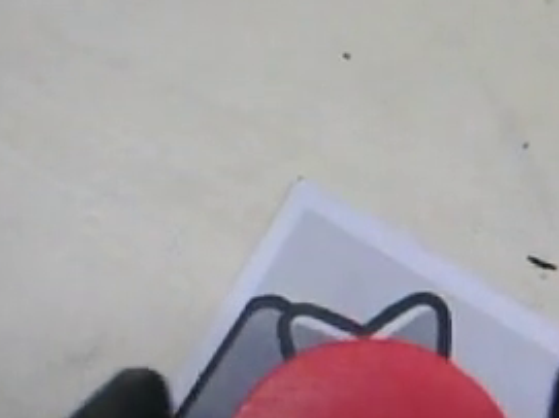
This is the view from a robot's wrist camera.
What's the range from the camera to the point at <384, 165>?

17.6cm.

depth from camera for the point at <438, 73>

18.1cm.

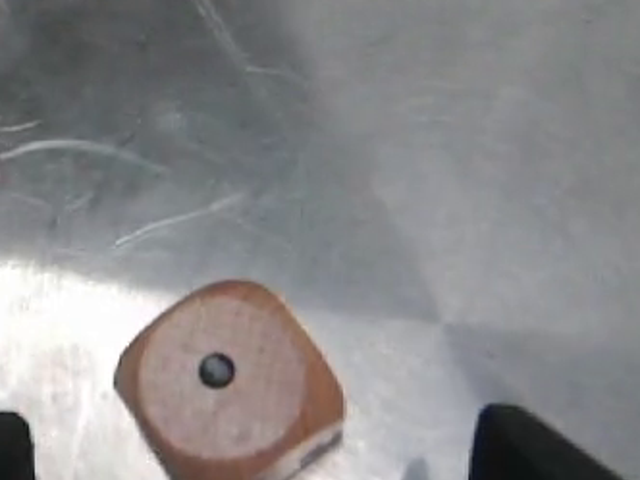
What's the range from the camera to the point at <187, 392>?

13.9cm.

depth from camera for the point at <423, 41>

19.6cm.

